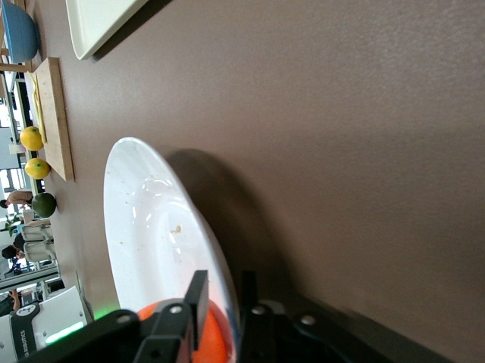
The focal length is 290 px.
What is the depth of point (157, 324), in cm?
10.8
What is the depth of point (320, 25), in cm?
11.5
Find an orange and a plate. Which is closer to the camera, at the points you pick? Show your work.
Orange: at (31, 139), depth ≈ 85.8 cm
Plate: at (161, 240), depth ≈ 24.9 cm
Depths: 24.9 < 85.8
Closer: plate
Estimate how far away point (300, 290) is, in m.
0.147
